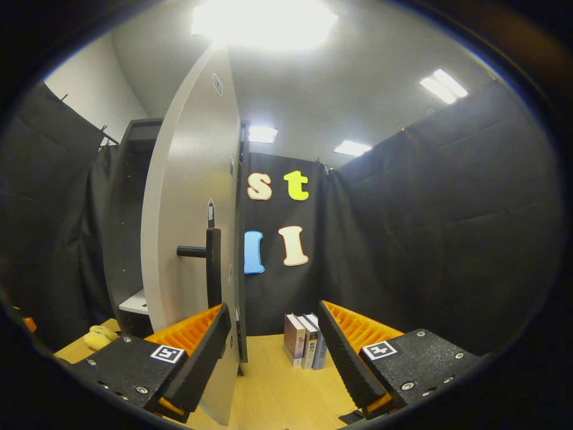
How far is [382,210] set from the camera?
97.8 cm

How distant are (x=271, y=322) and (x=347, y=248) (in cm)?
71.6

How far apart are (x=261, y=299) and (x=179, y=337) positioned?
108.6 centimetres

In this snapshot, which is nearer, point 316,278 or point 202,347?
point 202,347

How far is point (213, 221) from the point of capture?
0.845 feet

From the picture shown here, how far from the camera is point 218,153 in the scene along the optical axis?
271 millimetres

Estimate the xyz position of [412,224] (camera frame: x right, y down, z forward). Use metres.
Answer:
(0.606, 0.046, 0.774)

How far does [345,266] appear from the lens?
1.157 meters

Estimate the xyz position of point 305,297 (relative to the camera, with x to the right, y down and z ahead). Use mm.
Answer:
(134, 602, 1129)

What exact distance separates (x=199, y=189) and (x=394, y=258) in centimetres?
95.7

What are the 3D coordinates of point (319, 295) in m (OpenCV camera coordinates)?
(0.229, 0.601, 1.160)

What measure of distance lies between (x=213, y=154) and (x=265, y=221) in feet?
3.303

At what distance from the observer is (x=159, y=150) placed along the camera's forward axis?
114 mm

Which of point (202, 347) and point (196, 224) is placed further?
point (196, 224)

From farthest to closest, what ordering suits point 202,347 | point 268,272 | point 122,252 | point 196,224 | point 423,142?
point 268,272 > point 423,142 > point 122,252 > point 196,224 > point 202,347

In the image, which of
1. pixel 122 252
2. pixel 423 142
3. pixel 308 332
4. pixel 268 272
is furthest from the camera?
pixel 268 272

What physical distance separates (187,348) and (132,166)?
0.552 m

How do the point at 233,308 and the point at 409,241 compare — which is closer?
the point at 233,308

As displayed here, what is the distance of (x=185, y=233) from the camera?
0.155 metres

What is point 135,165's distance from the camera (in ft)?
1.369

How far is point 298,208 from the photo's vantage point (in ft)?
4.510

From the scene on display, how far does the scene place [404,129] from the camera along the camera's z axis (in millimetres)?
833

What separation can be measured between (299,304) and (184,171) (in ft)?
3.896
